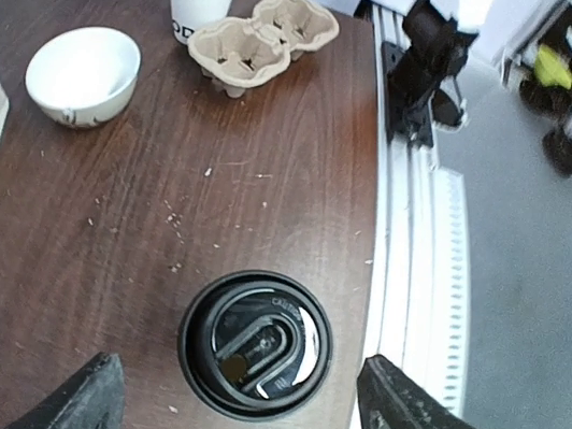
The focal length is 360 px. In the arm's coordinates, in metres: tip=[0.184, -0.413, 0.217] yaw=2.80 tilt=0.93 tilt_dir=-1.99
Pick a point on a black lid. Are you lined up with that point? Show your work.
Black lid: at (255, 351)
Going straight down, the gripper lands at: (224, 373)
Gap right in the image ≈ 0.017 m
Gap up in the image ≈ 0.012 m
Image right, in the arm's axes = (cos(yaw), sin(yaw)) = (cos(2.80), sin(2.80)) = (-0.942, 0.335)
Image up, in the arm's axes = (-sin(yaw), cos(yaw)) = (-0.335, -0.942)
Move = gap right × image right + gap up × image up = 0.017 × (-0.942, 0.335) + 0.012 × (-0.335, -0.942) = (-0.020, -0.006) m
New position = tip + move = (0.184, -0.413) + (-0.020, -0.006) = (0.164, -0.419) m
Length of the move = √((-0.020)² + (-0.006)²) = 0.021 m
Lined up (within 0.02 m)? 0.021 ≥ 0.02, so no
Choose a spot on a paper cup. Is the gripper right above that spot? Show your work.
Paper cup: at (200, 0)
Going straight down, the gripper lands at: (224, 373)
Gap right in the image ≈ -0.034 m
Gap up in the image ≈ 0.366 m
Image right, in the arm's axes = (cos(yaw), sin(yaw)) = (cos(2.80), sin(2.80)) = (-0.942, 0.335)
Image up, in the arm's axes = (-sin(yaw), cos(yaw)) = (-0.335, -0.942)
Move = gap right × image right + gap up × image up = -0.034 × (-0.942, 0.335) + 0.366 × (-0.335, -0.942) = (-0.091, -0.356) m
New position = tip + move = (0.184, -0.413) + (-0.091, -0.356) = (0.093, -0.769) m
Length of the move = √((-0.091)² + (-0.356)²) = 0.367 m
Lined up (within 0.02 m)? 0.367 ≥ 0.02, so no
